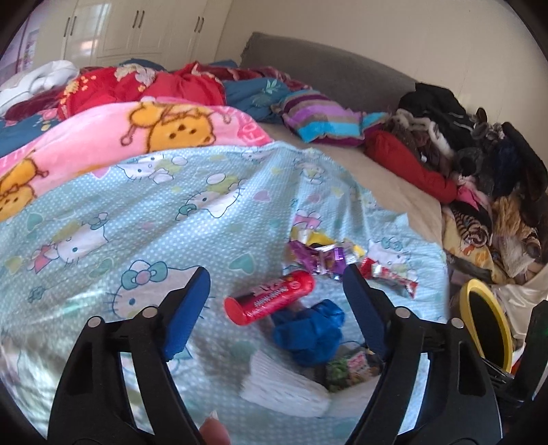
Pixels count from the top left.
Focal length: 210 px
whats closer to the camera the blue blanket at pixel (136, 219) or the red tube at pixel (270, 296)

the red tube

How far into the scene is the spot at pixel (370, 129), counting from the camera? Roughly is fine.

~0.81 meters

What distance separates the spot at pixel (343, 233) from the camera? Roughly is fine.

~0.33 meters

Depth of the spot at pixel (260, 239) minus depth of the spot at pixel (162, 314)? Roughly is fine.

~0.20 meters

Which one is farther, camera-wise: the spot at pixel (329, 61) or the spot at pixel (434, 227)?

the spot at pixel (329, 61)

